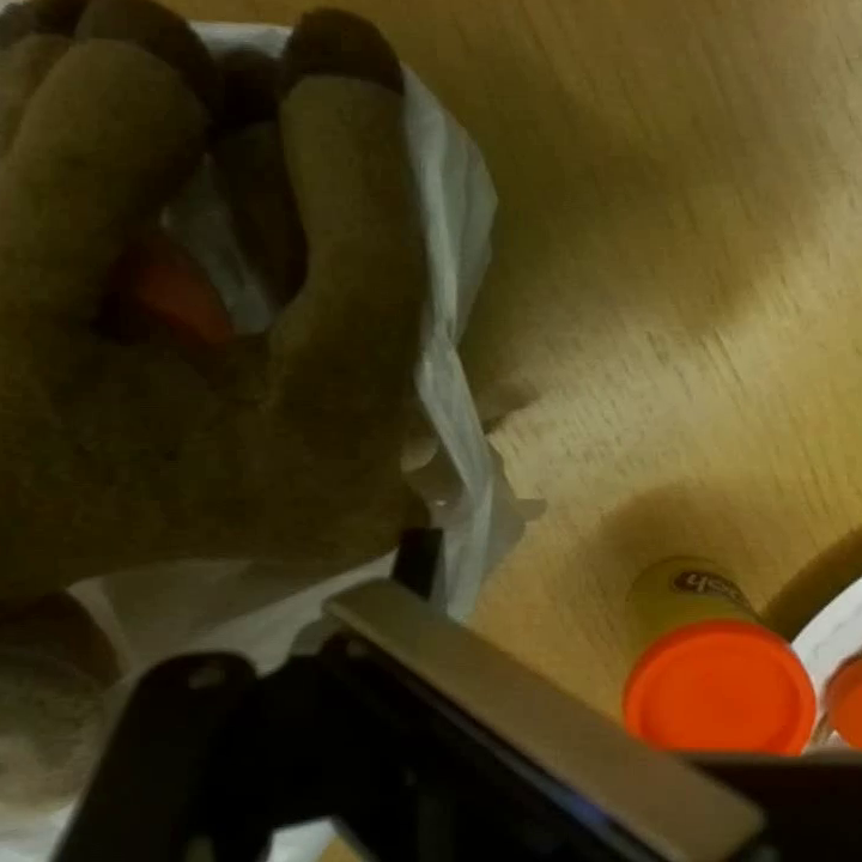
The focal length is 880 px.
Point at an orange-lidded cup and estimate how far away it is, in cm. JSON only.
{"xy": [718, 686], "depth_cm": 23.7}
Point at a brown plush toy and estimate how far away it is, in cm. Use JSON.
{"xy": [74, 450], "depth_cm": 12.9}
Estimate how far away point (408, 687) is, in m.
0.101
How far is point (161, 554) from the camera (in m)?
0.141
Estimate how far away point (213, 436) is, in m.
0.139
